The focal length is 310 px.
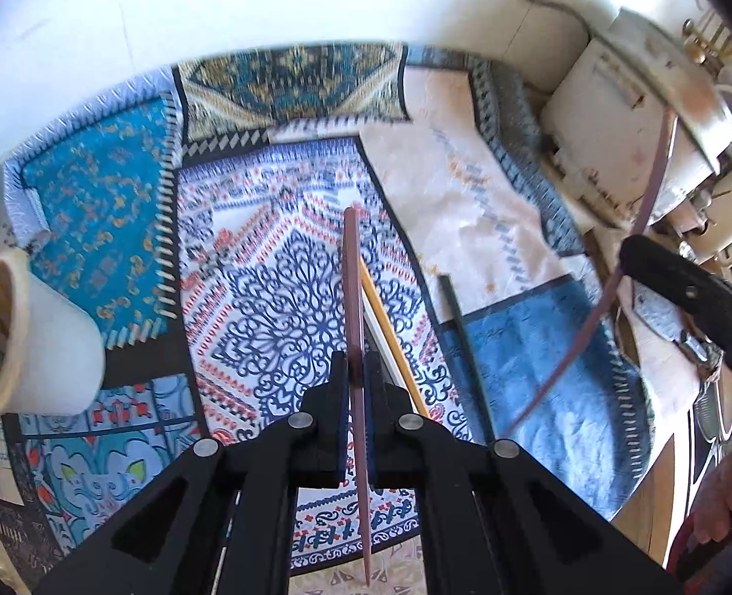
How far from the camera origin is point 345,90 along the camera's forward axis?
0.909 feet

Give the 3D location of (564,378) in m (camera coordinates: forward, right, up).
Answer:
(0.226, 0.177, -0.074)

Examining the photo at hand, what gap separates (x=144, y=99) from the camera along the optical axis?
0.19m

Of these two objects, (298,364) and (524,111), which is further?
(524,111)

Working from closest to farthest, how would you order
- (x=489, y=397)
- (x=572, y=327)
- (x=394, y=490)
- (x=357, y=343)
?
(x=357, y=343) < (x=394, y=490) < (x=489, y=397) < (x=572, y=327)

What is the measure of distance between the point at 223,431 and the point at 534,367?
236mm

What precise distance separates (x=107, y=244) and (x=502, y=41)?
481 millimetres

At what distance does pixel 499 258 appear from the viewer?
0.25 m

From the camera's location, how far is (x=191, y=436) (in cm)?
15.5

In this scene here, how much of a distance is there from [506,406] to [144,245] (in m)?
0.30

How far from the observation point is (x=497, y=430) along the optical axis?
19.9 centimetres

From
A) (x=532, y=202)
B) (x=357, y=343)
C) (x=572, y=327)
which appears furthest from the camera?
(x=532, y=202)

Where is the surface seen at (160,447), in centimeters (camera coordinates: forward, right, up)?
(14.5, -12.9, -9.8)

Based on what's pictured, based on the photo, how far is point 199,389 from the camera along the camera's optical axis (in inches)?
6.53

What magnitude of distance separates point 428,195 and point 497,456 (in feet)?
0.76

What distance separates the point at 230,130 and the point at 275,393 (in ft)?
0.78

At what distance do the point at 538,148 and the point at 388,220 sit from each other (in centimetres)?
26.3

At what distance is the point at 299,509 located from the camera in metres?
0.15

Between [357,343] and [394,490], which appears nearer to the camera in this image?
[357,343]

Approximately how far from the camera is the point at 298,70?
0.779ft

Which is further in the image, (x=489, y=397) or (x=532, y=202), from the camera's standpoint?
(x=532, y=202)

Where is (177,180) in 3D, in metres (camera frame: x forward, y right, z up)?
(0.210, -0.159, 0.097)

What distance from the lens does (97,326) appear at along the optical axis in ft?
0.52
